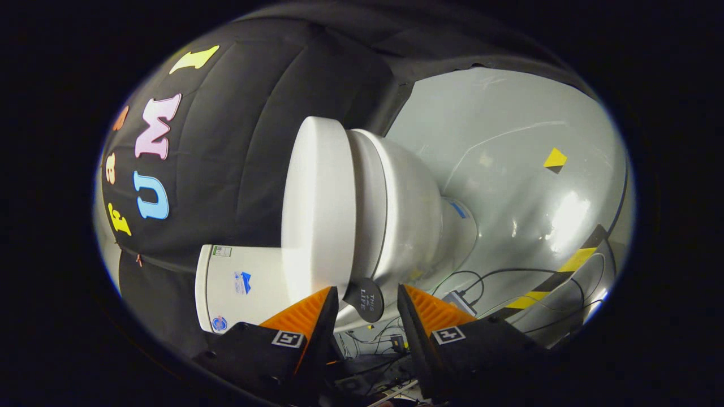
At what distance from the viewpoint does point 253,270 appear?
428 mm

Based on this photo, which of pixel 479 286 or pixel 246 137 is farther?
pixel 246 137

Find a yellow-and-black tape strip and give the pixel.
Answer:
(557, 277)

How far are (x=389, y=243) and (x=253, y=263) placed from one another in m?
0.482

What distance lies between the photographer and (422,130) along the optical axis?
0.621 m

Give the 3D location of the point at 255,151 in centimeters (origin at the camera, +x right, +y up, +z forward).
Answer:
(-47.4, 29.0, 65.0)

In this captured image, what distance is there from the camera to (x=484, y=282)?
34.2cm

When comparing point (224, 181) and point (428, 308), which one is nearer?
point (428, 308)

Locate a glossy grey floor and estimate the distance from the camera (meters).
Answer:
[509, 169], 0.349 meters

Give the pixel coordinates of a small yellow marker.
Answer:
(555, 159)

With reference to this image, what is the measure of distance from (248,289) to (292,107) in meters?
0.757

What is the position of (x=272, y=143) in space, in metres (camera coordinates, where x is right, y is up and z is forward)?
(-0.400, 0.327, 0.665)

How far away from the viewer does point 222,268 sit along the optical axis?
0.394 meters

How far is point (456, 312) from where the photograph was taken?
8.8 cm

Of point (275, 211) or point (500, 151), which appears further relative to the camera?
point (275, 211)

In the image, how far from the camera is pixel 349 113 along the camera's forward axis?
0.735 metres

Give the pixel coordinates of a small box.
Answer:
[459, 299]

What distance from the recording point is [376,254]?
15.1 centimetres

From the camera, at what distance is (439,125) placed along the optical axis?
554 mm

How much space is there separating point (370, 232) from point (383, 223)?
0.54 inches

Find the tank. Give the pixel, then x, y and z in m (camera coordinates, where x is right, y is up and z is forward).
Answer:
(240, 285), at (-0.339, -0.231, 0.374)

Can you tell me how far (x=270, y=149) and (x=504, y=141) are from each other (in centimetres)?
84.9
